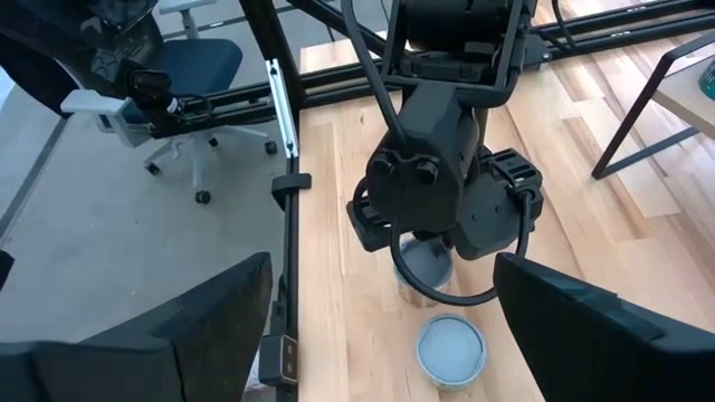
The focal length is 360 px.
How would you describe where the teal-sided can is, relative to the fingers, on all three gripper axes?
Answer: Looks like 0.315m to the right, 0.051m up and 0.257m forward.
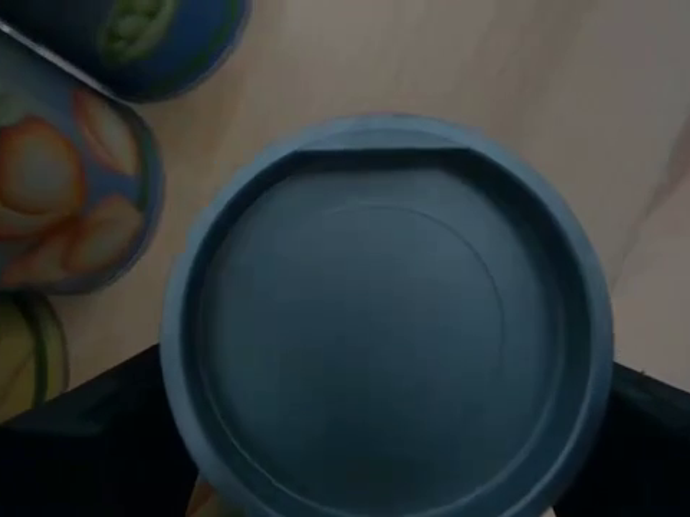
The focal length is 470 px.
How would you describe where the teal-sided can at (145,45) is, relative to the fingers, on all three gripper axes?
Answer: Looks like 0.058m to the left, 0.068m up and 0.038m forward.
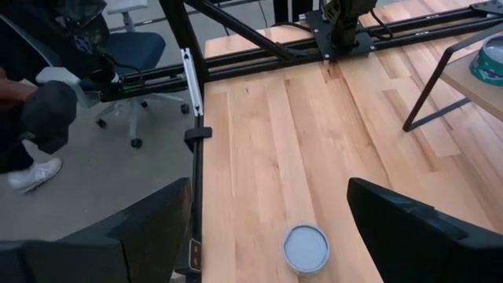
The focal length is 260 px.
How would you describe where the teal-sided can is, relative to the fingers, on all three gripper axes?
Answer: Looks like 0.301m to the right, 0.034m up and 0.252m forward.
